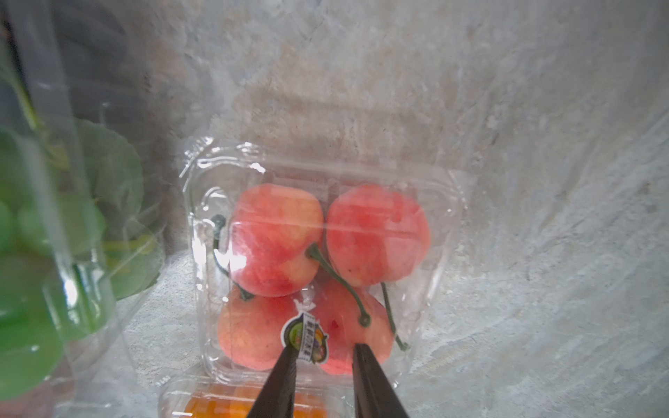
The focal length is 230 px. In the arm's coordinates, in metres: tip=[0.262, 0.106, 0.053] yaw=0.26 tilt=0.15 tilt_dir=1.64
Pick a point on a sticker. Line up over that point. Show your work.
Sticker: pixel (306, 338)
Where the gripper would land: (325, 347)
Gap right in the image ≈ -0.008 m
Gap up in the image ≈ 0.004 m
Image right, in the arm's axes = (cos(yaw), sin(yaw)) = (cos(0.26), sin(0.26)) = (0.966, 0.257)
Image up, in the arm's axes = (-sin(yaw), cos(yaw)) = (-0.257, 0.966)
Move = gap right × image right + gap up × image up = -0.008 × (0.966, 0.257) + 0.004 × (-0.257, 0.966) = (-0.009, 0.002) m
Target = tip + move = (0.262, 0.106) + (-0.009, 0.002) = (0.253, 0.108) m
Length of the move = √((-0.009)² + 0.002²) = 0.009 m
Lined up to begin with (within 0.02 m)? 0.009 < 0.02, so yes
